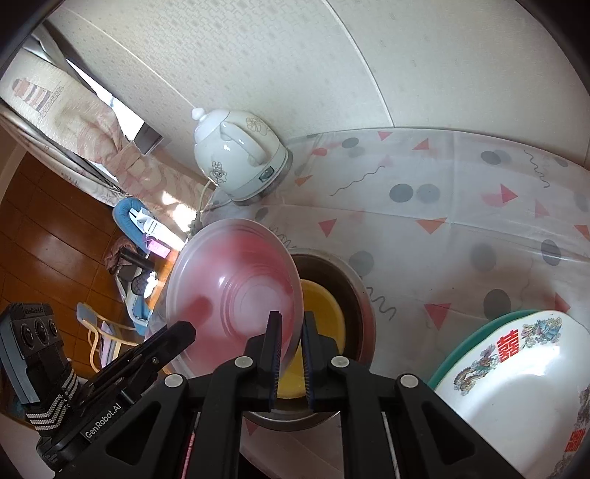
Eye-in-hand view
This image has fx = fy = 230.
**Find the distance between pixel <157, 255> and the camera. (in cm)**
112 centimetres.

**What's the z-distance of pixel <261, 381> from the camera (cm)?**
7 centimetres.

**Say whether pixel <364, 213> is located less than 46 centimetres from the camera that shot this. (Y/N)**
Y.

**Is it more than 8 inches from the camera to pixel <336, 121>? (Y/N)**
Y.

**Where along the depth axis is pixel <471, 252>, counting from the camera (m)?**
0.17 metres.

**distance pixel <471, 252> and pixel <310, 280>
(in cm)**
17 centimetres.

